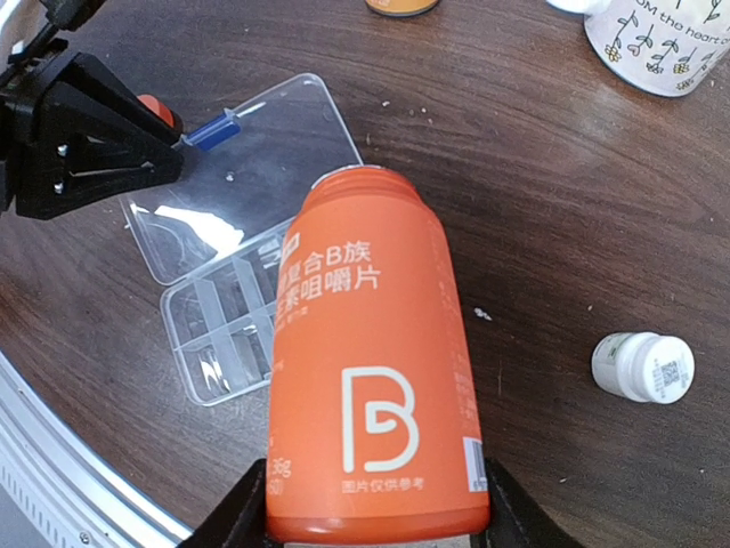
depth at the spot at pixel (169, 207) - 8 in
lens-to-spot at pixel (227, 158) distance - 8 in
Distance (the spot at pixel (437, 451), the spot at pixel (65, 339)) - 11 in
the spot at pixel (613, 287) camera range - 7 in
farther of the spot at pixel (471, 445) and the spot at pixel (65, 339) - The spot at pixel (65, 339)
